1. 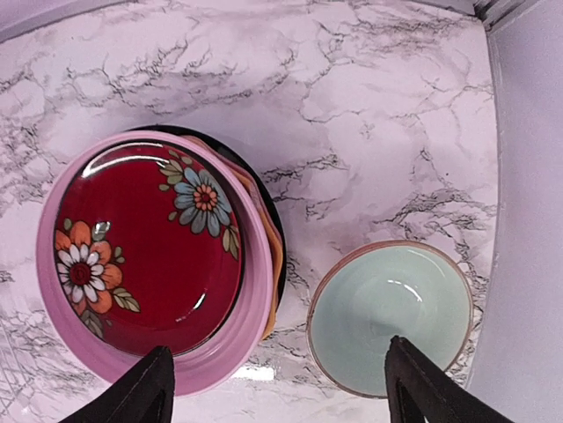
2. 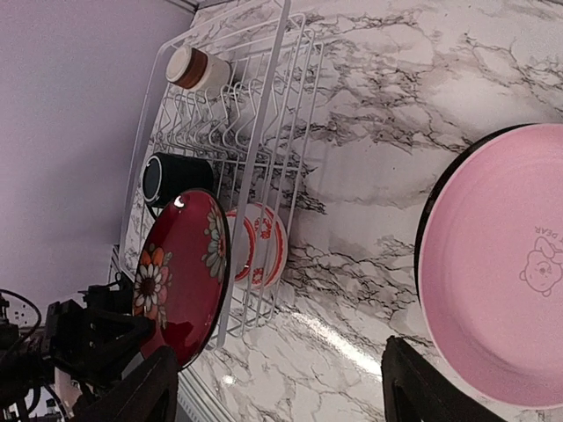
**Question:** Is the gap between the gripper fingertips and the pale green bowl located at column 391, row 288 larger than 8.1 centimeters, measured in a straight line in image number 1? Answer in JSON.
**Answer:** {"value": true}

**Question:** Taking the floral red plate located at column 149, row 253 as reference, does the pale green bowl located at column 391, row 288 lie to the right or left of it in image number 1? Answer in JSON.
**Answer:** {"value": "right"}

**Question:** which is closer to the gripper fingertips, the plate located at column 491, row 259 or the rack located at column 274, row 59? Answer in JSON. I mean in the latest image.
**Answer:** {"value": "plate"}

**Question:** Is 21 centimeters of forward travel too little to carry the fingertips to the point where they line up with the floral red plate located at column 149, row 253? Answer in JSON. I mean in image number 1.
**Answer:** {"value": false}

